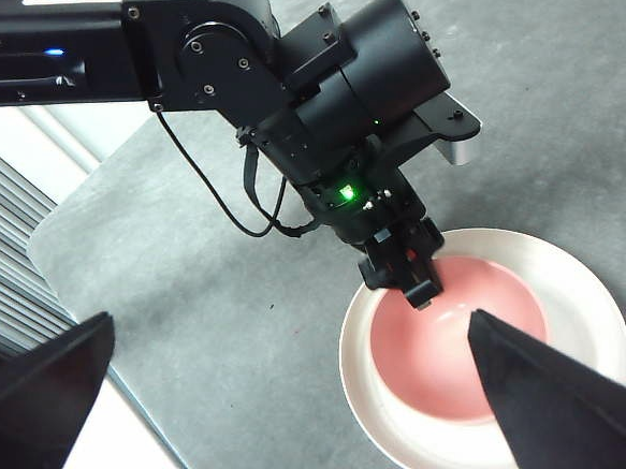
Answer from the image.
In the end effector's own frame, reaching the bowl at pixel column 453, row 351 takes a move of 5 inches to the right, 6 inches down and 8 inches forward.
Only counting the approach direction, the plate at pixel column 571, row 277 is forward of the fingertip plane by 9 inches.
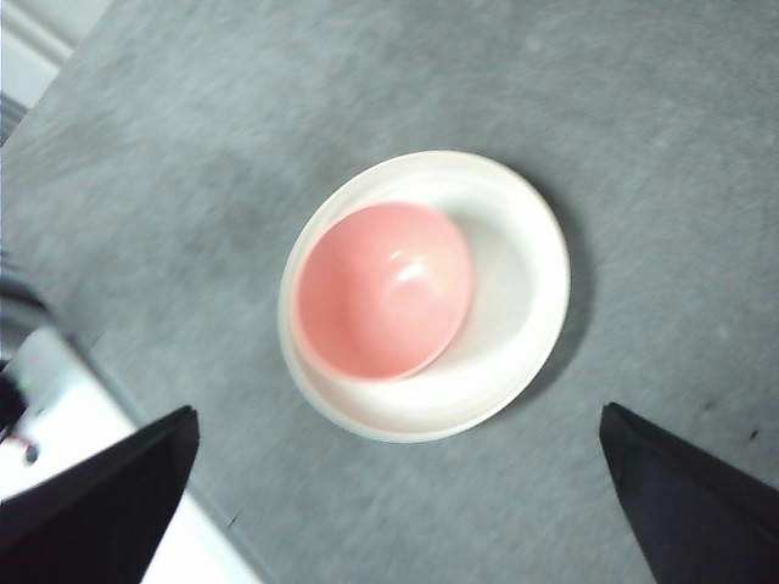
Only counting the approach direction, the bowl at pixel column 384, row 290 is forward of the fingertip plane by 10 inches.
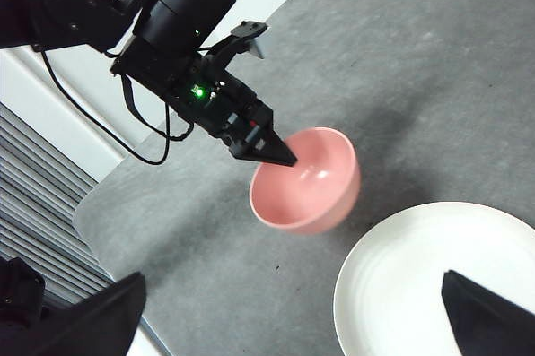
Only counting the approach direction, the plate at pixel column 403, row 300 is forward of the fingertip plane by 9 inches.
